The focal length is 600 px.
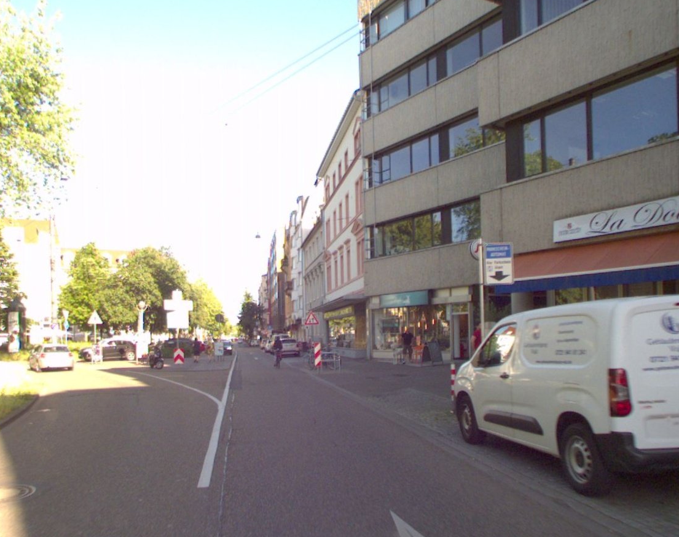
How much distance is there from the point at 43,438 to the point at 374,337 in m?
26.4

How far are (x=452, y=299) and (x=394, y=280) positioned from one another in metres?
4.17

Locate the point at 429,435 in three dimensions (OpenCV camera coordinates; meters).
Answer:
(1.32, 2.50, 9.01)

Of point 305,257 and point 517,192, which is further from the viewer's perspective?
point 305,257

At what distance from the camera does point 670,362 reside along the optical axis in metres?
5.52

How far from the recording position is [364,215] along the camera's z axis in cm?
3470

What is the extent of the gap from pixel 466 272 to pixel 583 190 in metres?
12.5

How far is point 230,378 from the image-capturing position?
2131cm

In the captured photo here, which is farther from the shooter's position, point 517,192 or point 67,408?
point 517,192

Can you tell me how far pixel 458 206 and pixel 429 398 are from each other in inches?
722

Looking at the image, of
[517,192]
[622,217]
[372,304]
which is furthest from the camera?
[372,304]

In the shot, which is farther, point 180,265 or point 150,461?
point 180,265

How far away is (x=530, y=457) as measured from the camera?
7.20 meters

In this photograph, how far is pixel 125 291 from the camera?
50.1 metres

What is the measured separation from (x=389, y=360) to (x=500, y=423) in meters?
23.7

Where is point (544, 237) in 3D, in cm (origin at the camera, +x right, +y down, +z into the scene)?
(535, -73, 1690)

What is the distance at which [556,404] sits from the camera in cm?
617

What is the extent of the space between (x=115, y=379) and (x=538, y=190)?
15547mm

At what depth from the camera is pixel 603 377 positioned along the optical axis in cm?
552

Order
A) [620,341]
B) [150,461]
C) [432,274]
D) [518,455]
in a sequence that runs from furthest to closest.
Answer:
[432,274], [518,455], [150,461], [620,341]

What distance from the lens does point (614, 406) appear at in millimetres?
5261

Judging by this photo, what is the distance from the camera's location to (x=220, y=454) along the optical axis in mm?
7350

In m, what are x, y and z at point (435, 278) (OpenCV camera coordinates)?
(4.52, 0.56, 29.91)
